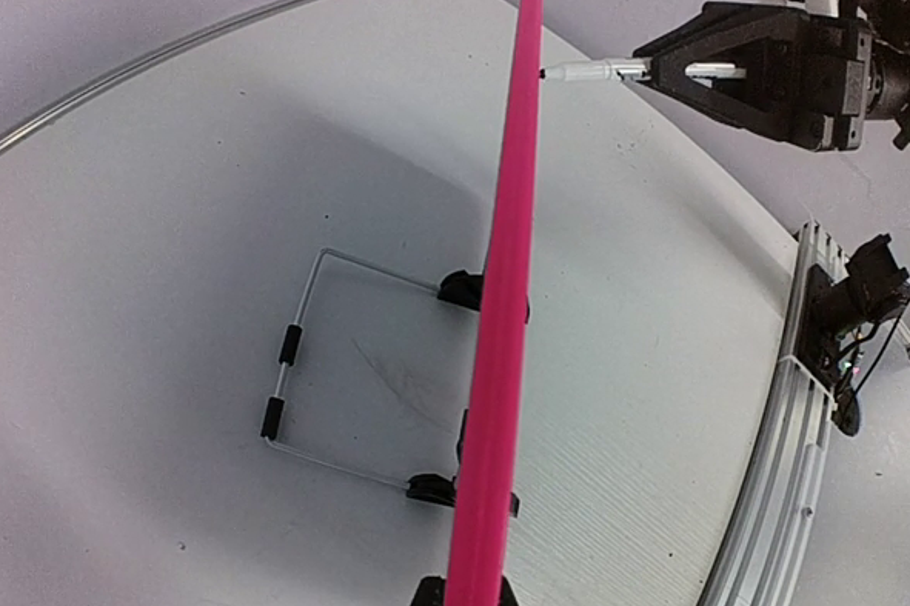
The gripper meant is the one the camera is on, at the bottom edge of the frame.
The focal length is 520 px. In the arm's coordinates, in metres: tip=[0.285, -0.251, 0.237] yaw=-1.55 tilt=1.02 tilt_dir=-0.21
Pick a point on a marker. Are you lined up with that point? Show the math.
Marker: pixel (616, 68)
Going straight down, the gripper lands at: (340, 599)
Error right in the picture ~ 0.059 m
Error up in the picture ~ 0.186 m
Picture right, in the arm's axes = (cos(yaw), sin(yaw)) = (cos(-1.55), sin(-1.55)) = (0.021, -1.000)
Picture up, in the arm's axes = (-sin(yaw), cos(yaw)) = (1.000, 0.021)
Move = error right * picture right + error up * picture up = 0.059 * (0.021, -1.000) + 0.186 * (1.000, 0.021) = (0.187, -0.055) m
Goal = tip + move = (0.285, -0.251) + (0.187, -0.055) = (0.472, -0.306) m
Distance to move = sqrt(0.187**2 + (-0.055)**2) = 0.195 m
Lined up (within 0.02 m)? 0.195 >= 0.02, so no
